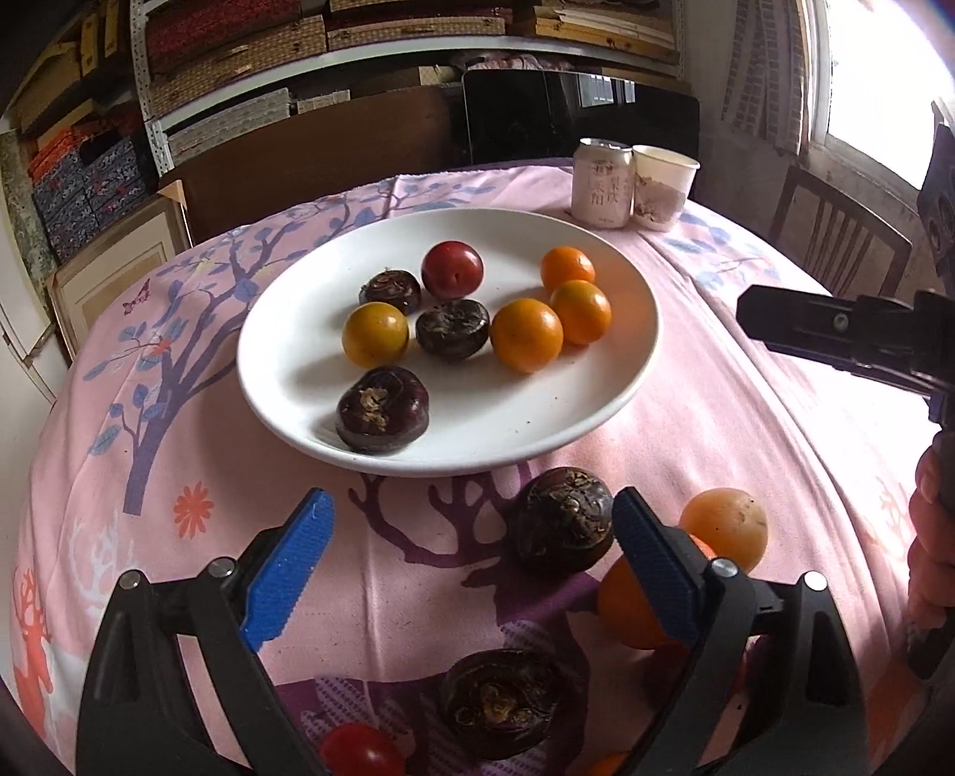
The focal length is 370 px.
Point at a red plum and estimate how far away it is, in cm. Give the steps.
Position in the image: (452, 269)
Edges: (424, 284), (480, 256)
Apparent size = √((480 − 424)² + (284 − 256)²) = 63 px
True size ≈ 4.0 cm
Depth = focal length × true size ÷ apparent size = 370 × 4.0 ÷ 63 = 23.5 cm
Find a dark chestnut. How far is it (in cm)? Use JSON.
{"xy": [564, 520], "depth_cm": 11.9}
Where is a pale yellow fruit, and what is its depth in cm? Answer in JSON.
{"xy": [724, 529], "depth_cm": 10.8}
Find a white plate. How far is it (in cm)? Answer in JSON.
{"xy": [597, 412], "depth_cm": 13.7}
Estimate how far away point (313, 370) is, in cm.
20.4
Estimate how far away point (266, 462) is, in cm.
17.0
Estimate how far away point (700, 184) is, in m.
1.176
